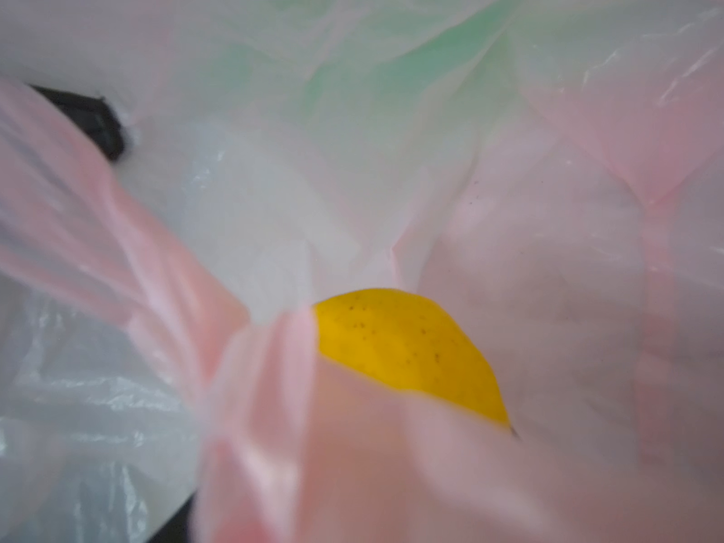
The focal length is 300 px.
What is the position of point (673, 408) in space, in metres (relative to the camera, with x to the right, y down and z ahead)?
(0.116, 0.048, 0.111)

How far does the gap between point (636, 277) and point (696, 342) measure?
2.9cm

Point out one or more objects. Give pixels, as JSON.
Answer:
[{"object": "bunched handle strip", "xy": [175, 301]}]

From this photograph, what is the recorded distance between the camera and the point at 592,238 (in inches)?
5.46

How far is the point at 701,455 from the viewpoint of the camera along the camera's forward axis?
0.103 meters

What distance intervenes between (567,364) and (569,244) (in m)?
0.053

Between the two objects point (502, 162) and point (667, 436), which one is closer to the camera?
point (667, 436)

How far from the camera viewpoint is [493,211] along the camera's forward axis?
165 mm

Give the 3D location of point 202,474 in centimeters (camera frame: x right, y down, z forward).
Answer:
(-3.9, 4.6, 7.8)

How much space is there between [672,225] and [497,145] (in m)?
0.086

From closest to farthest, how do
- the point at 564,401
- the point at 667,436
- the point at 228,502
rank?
the point at 228,502 → the point at 667,436 → the point at 564,401

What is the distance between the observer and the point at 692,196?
0.396 ft

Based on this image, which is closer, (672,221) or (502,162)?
(672,221)

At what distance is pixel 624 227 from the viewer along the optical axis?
0.434 feet

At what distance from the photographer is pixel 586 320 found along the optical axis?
0.441 feet

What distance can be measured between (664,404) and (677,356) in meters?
0.018

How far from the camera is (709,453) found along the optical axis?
102mm

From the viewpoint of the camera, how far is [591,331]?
13.3 centimetres
